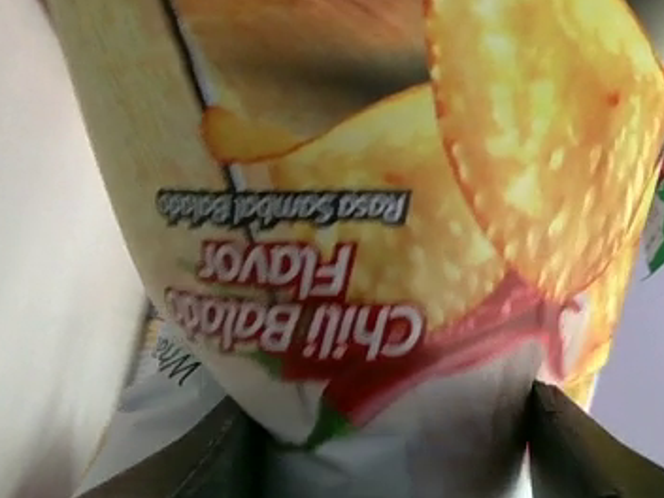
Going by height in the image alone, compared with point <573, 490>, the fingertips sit higher.
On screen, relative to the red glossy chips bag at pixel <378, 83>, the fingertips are lower.
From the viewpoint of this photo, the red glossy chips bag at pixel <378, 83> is 10 centimetres away.
